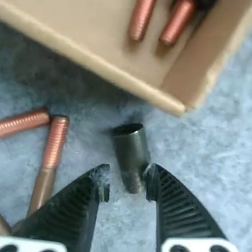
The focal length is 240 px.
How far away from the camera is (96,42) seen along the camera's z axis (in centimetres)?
12.1

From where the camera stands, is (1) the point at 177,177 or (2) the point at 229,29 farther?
(1) the point at 177,177

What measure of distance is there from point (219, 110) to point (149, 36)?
55 millimetres

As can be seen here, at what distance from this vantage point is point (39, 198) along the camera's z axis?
129 mm

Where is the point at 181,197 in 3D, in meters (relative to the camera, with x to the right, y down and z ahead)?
(0.023, 0.030, 0.098)

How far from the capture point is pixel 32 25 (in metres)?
0.07

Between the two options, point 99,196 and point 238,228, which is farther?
point 238,228

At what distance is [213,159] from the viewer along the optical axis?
0.14 m

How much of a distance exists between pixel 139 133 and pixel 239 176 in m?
0.07

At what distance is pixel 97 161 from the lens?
0.446 feet

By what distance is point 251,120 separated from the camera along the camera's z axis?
134 millimetres

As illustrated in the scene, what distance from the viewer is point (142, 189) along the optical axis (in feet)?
0.40

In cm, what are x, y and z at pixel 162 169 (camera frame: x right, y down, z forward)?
(1.8, 2.2, 11.8)

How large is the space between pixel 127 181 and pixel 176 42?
2.99 inches

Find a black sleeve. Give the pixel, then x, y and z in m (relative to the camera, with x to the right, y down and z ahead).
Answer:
[131, 152], at (0.002, 0.013, 0.118)

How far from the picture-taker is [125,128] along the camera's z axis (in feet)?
0.41

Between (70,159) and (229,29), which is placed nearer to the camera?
(229,29)

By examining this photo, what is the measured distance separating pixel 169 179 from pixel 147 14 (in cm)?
7.8
